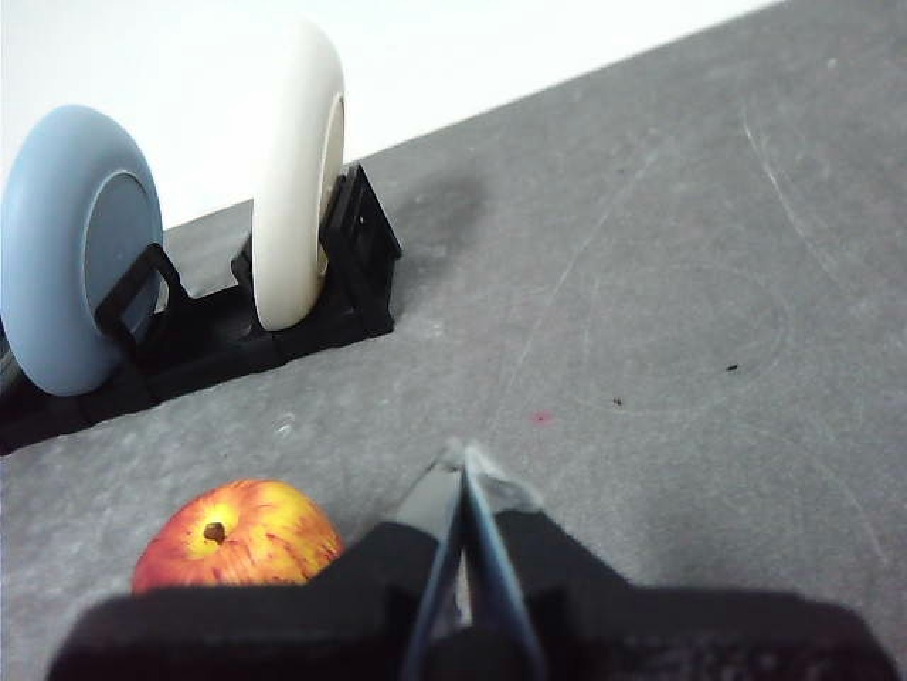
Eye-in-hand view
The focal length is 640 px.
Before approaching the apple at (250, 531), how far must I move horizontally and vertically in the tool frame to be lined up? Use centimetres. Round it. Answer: Move 7 cm left and 7 cm down.
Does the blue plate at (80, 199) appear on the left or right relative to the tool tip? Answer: Pretty sure it's left.
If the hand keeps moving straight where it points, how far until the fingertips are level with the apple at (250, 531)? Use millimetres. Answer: The apple at (250, 531) is 67 mm ahead.
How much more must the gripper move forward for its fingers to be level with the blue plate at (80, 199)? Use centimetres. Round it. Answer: 28 cm from the fingertips.
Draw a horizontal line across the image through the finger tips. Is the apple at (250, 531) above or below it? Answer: The apple at (250, 531) appears below the finger tips in the image.
